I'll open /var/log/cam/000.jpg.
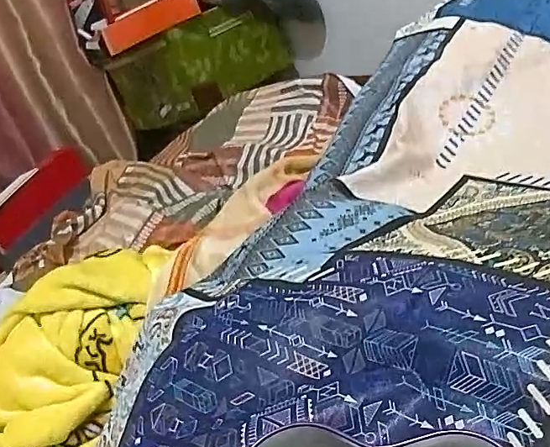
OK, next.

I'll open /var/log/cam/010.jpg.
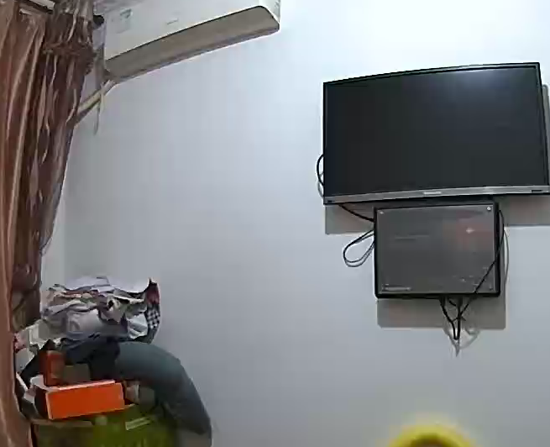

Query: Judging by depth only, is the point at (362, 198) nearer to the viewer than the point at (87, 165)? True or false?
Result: true
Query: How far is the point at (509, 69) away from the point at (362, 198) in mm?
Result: 640 millimeters
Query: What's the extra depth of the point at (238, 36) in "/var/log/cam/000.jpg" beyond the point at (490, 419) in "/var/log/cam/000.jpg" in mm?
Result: 1385 millimeters
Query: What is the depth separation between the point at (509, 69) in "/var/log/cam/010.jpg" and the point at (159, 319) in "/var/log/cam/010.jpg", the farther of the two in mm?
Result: 571 millimeters
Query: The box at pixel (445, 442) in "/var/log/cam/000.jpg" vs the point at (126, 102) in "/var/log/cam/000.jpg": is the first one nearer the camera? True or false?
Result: true
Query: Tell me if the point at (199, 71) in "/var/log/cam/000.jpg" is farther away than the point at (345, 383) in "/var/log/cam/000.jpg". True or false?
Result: true
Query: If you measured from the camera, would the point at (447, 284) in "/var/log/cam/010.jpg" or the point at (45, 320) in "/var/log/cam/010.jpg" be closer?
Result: the point at (447, 284) in "/var/log/cam/010.jpg"
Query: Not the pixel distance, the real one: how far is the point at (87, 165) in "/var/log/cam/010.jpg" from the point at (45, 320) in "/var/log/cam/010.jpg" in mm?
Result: 811 millimeters
